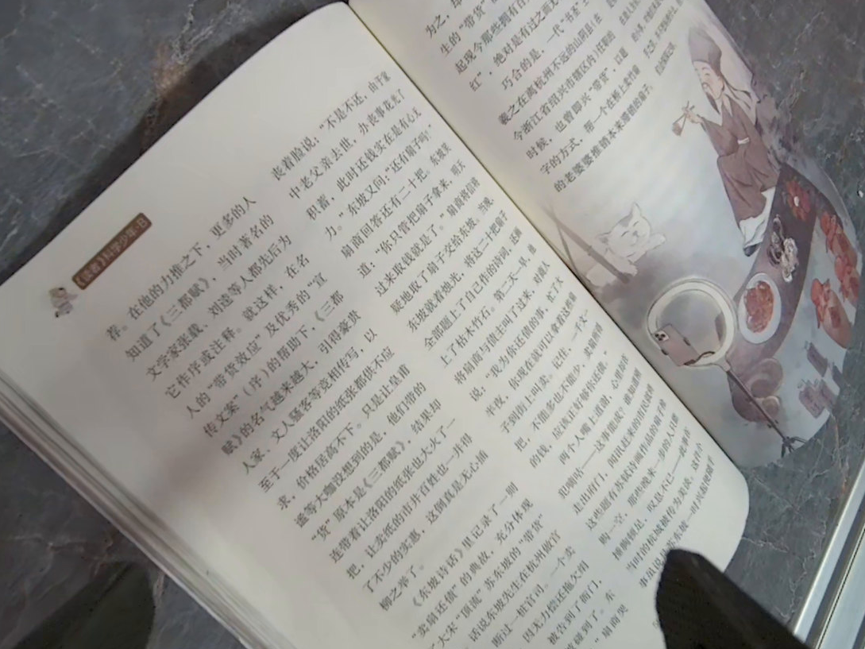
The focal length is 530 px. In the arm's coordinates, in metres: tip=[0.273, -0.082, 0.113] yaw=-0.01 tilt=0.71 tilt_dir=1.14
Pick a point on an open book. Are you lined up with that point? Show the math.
Open book: at (309, 343)
Where the gripper would land if lowered vertically: (315, 483)
Gap right in the image ~ -0.004 m
Gap up in the image ~ 0.044 m
Image right, in the arm's axes = (cos(yaw), sin(yaw)) = (cos(-0.01), sin(-0.01)) = (1.000, -0.010)
Image up, in the arm's axes = (-sin(yaw), cos(yaw)) = (0.010, 1.000)
Move = gap right * image right + gap up * image up = -0.004 * (1.000, -0.010) + 0.044 * (0.010, 1.000) = (-0.004, 0.044) m
Target = tip + move = (0.273, -0.082) + (-0.004, 0.044) = (0.269, -0.038) m
Length of the move = sqrt((-0.004)**2 + 0.044**2) = 0.044 m
Lined up (within 0.02 m)? 0.044 >= 0.02, so no
